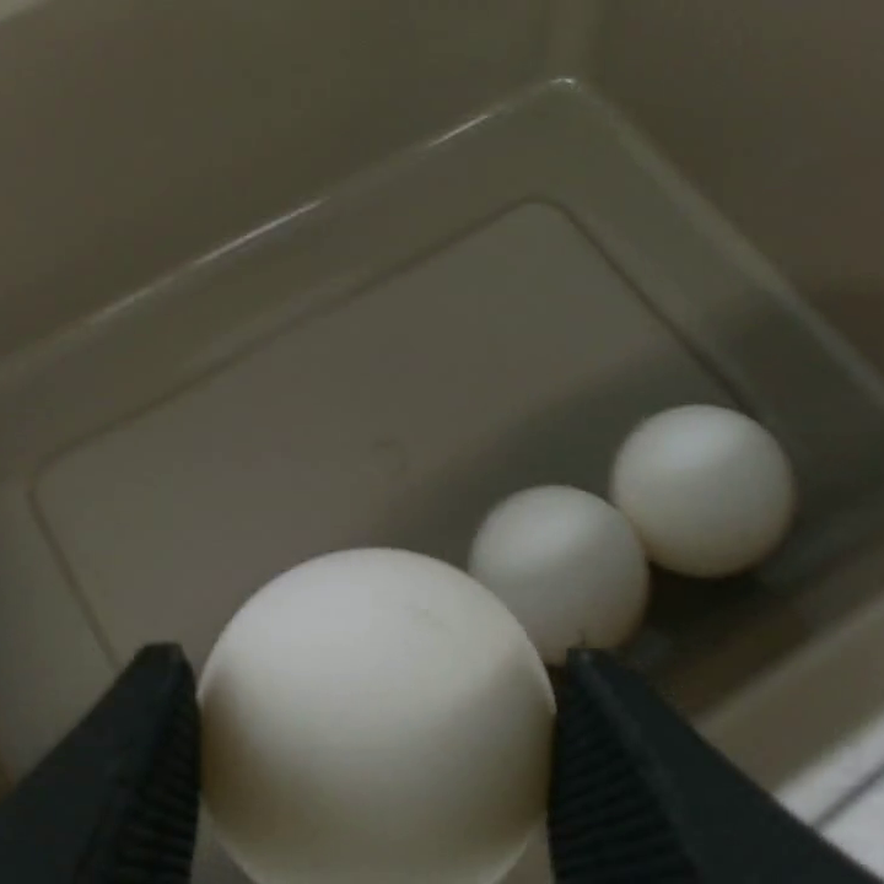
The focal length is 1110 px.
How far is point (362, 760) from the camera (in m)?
0.111
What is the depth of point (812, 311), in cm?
30.3
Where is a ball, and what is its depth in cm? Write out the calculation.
Location: (701, 468)
Edge pixels: (658, 414), (755, 564)
Size in the image = √((755 − 658)² + (564 − 414)²) = 179 px
Physical size ≈ 4.0 cm
Depth = focal length × physical size / size in the image = 1110 × 4.0 / 179 = 24.8 cm
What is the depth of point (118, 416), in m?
0.306
